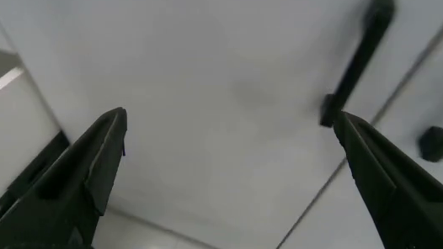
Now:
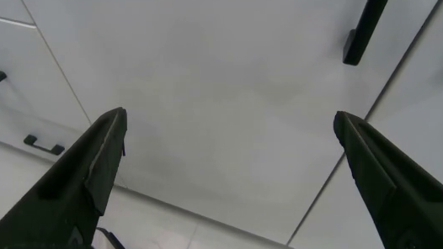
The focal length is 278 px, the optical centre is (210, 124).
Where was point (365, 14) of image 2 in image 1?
[339, 87]
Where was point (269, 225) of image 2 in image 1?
[248, 246]
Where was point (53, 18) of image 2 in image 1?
[38, 50]
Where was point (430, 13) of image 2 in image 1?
[398, 87]
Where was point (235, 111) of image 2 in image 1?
[217, 148]
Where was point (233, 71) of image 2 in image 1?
[216, 115]
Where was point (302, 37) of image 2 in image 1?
[282, 94]
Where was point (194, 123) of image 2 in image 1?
[177, 154]
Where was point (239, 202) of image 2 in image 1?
[219, 224]
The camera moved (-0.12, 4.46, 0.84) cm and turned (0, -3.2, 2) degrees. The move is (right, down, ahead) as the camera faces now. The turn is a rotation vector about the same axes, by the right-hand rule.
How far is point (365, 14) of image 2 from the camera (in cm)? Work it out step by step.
Same point in image 1: (339, 87)
Lens distortion: small
Without the rotation = (339, 87) rotated by (0, 3.2, -2) degrees = (357, 81)
Parallax in y = 81 − 14 = 67 px
Pixels from centre = 81 − 124 = -43 px
Depth = (focal length × move down − pixels from centre × move ahead) ÷ parallax = (278 × 4.46 − (-43) × 0.84) ÷ 67 = (1239.88 − (-36.12)) ÷ 67 = 1276 ÷ 67 = 19.0 cm
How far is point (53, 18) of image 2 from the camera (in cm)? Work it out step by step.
Same point in image 1: (38, 50)
Lens distortion: small
Without the rotation = (38, 50) rotated by (0, 3.2, -2) degrees = (56, 58)
Parallax in y = 58 − 18 = 40 px
Pixels from centre = 58 − 124 = -66 px
Depth = (focal length × move down − pixels from centre × move ahead) ÷ parallax = (278 × 4.46 − (-66) × 0.84) ÷ 40 = (1239.88 − (-55.44)) ÷ 40 = 1295.32 ÷ 40 = 32.4 cm
